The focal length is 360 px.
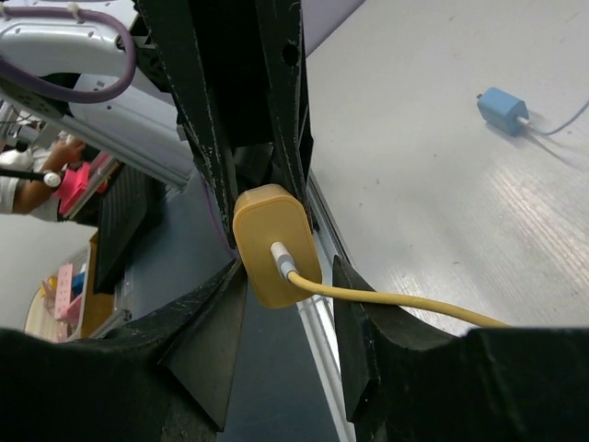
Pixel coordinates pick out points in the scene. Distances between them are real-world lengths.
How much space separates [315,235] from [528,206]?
0.280 metres

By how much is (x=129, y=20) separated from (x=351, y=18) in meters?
0.541

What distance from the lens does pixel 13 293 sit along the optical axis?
1.428 metres

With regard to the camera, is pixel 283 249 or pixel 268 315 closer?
pixel 283 249

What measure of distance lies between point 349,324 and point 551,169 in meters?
0.383

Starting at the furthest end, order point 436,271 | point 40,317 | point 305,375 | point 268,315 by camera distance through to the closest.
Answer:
point 40,317 > point 268,315 > point 305,375 > point 436,271

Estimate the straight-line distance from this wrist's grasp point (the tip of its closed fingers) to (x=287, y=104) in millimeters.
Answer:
71

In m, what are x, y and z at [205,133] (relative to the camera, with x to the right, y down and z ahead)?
(-0.042, -0.038, 0.159)

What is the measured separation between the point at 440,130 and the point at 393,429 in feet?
1.576

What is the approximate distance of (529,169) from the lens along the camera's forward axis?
38.9cm

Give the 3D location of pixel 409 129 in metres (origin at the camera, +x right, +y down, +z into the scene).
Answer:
(0.155, -0.129, 0.516)

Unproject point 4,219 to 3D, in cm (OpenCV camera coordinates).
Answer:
(-132.8, 0.1, 159.3)

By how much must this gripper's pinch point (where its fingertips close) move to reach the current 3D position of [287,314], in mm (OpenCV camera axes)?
(-15, 118, 371)

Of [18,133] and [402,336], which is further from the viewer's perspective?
[18,133]

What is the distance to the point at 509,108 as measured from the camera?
0.388 m

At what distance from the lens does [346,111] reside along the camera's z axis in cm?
61.7

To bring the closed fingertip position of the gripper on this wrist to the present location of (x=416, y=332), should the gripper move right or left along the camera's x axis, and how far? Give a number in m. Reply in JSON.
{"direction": "right", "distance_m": 0.029}

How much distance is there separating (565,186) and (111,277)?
3.101 feet

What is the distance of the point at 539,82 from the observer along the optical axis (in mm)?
420

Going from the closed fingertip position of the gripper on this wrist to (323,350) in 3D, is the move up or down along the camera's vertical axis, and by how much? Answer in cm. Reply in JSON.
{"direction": "down", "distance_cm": 14.8}

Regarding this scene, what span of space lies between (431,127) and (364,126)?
0.378 feet

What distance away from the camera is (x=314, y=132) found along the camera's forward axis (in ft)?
2.127

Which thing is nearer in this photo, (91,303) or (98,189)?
(91,303)

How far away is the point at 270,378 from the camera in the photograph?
1.626ft

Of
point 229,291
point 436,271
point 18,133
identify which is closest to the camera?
point 229,291

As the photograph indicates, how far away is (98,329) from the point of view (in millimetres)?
912

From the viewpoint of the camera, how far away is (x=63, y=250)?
1490mm
